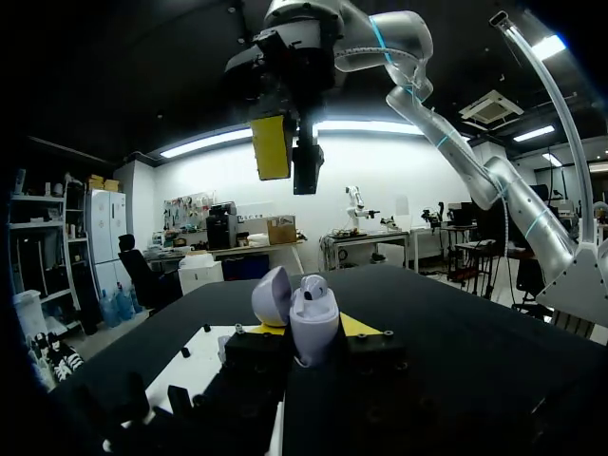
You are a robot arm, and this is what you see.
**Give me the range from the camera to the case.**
~8.6 cm

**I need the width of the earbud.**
~1.4 cm

